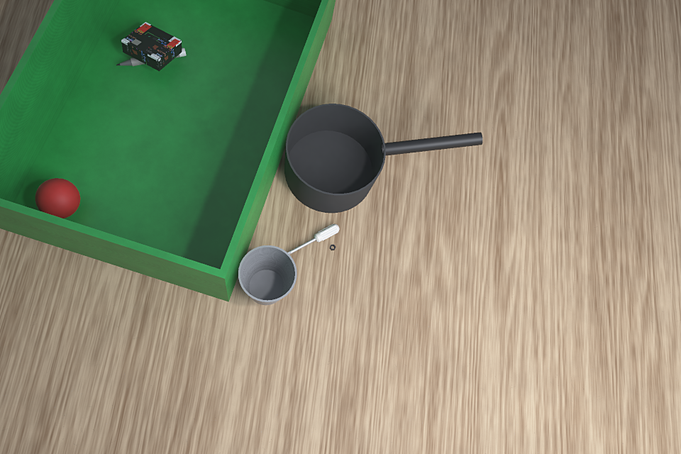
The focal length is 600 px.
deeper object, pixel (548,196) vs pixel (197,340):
pixel (548,196)
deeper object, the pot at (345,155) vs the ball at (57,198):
the pot
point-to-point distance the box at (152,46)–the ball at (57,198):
32.0 cm
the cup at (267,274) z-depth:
102.7 cm
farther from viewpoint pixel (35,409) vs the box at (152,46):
the box at (152,46)
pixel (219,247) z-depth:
103.1 cm
